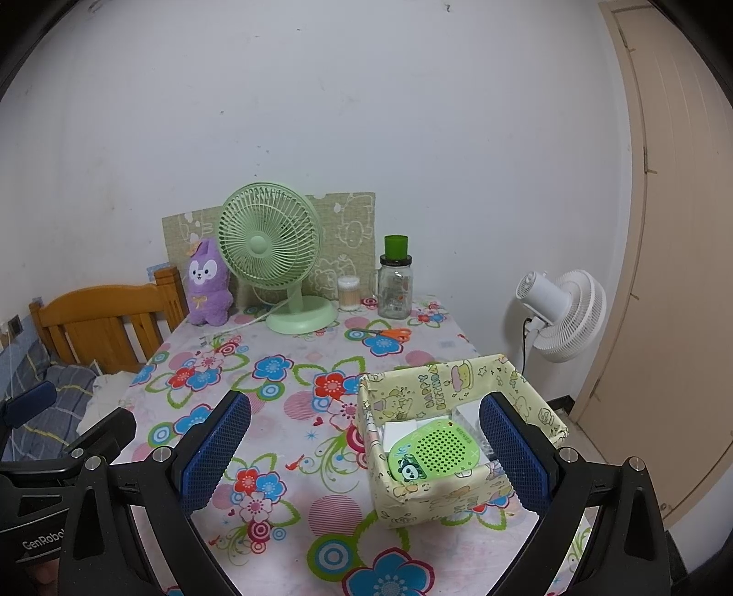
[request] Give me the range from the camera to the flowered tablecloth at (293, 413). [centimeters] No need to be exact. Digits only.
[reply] 39
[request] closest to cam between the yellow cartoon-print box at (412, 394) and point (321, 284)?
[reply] yellow cartoon-print box at (412, 394)
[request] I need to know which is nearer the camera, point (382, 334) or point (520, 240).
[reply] point (382, 334)
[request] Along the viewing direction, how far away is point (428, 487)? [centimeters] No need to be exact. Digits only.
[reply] 19
